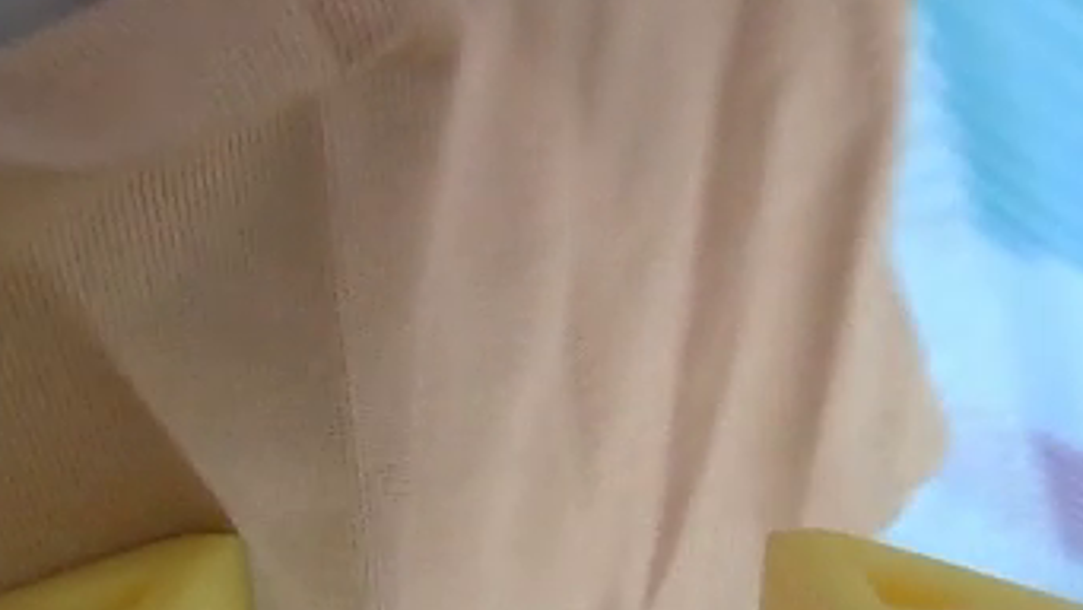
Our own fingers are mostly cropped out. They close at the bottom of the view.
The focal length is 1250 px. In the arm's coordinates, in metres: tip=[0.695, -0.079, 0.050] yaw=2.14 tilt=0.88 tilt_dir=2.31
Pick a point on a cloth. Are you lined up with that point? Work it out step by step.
Cloth: at (423, 239)
Going straight down, the gripper lands at: (365, 520)
Offset right in the picture ≈ 0.007 m
Offset up in the picture ≈ 0.023 m
Picture right, in the arm's axes = (cos(yaw), sin(yaw)) = (cos(2.14), sin(2.14)) = (-0.539, 0.842)
Picture up, in the arm's axes = (-sin(yaw), cos(yaw)) = (-0.842, -0.539)
Move = offset right × picture right + offset up × picture up = 0.007 × (-0.539, 0.842) + 0.023 × (-0.842, -0.539) = (-0.023, -0.007) m
Target = tip + move = (0.695, -0.079) + (-0.023, -0.007) = (0.672, -0.086) m
Distance to move = √((-0.023)² + (-0.007)²) = 0.024 m
Lined up (within 0.02 m)? 0.024 ≥ 0.02, so no
